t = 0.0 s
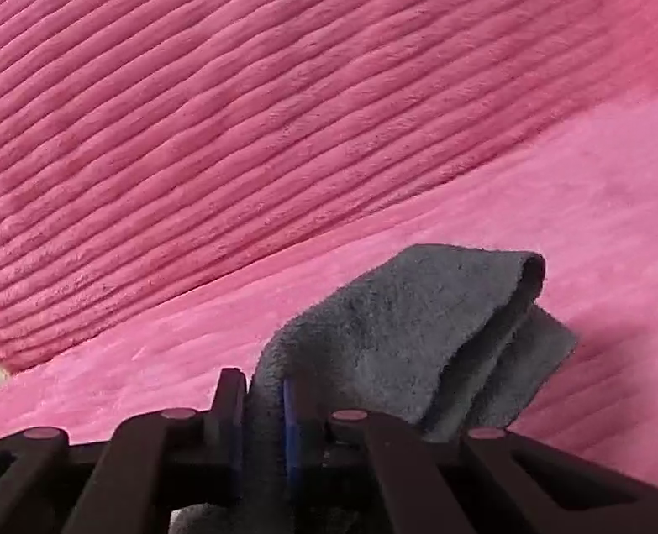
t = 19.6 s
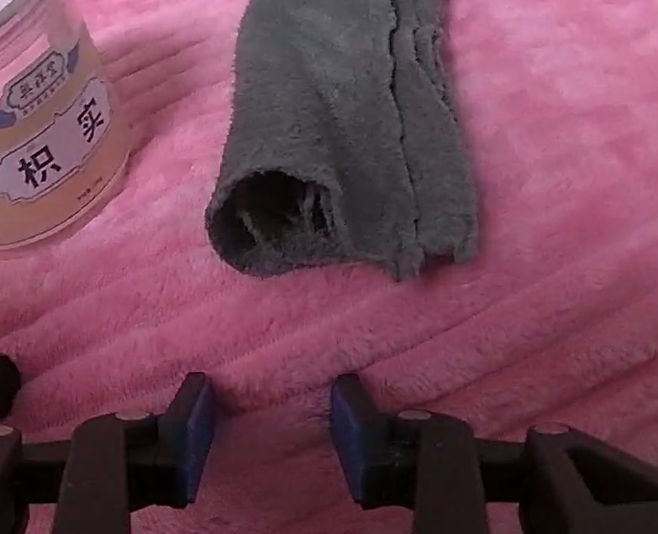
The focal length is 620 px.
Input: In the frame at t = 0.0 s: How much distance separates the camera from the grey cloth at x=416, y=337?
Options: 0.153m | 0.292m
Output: 0.153m
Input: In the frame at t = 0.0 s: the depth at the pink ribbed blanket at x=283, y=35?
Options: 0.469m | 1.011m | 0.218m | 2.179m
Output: 0.469m
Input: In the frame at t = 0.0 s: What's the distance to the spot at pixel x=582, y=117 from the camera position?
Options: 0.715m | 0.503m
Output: 0.503m
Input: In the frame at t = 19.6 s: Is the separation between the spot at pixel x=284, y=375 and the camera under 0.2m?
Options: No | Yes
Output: Yes
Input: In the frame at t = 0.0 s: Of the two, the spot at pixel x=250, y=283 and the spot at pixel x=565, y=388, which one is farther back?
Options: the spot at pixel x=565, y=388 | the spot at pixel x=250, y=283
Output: the spot at pixel x=250, y=283
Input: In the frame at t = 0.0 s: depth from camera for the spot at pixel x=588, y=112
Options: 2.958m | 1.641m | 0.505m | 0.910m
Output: 0.505m
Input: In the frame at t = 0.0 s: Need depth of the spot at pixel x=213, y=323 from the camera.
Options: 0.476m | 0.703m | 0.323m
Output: 0.476m
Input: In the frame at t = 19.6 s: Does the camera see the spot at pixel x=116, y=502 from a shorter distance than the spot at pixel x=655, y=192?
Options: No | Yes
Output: Yes
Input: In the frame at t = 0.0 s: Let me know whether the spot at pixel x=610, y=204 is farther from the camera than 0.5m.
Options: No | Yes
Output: No
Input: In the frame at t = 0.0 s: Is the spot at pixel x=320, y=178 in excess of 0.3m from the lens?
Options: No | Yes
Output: Yes
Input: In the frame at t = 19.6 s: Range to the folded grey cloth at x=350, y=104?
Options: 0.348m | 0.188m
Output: 0.188m
